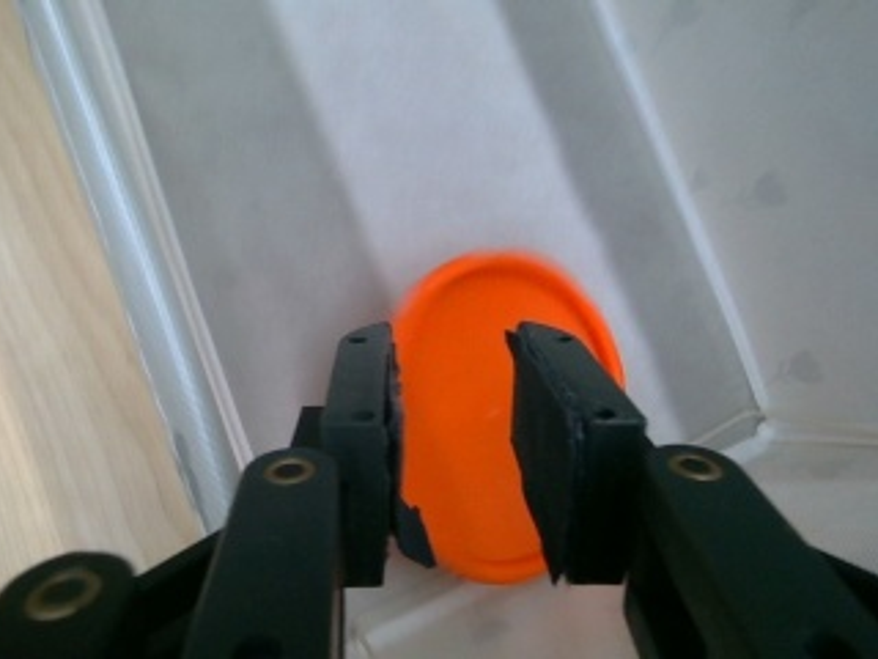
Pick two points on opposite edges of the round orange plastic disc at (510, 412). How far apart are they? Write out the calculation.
Real size ≈ 15.6 cm
Opposite edges: (503, 252), (519, 581)
Size in the image = √((519 − 503)² + (581 − 252)²) = 329 px
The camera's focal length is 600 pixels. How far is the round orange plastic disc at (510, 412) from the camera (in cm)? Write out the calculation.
Depth = focal length × real size / size in the image = 600 × 15.6 / 329 = 28.4 cm
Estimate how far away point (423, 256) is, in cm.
30.5
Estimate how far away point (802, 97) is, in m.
0.263
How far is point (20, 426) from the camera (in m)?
0.256
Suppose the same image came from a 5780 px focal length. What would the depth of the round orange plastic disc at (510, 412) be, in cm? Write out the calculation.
Depth = focal length × real size / size in the image = 5780 × 15.6 / 329 = 274.1 cm
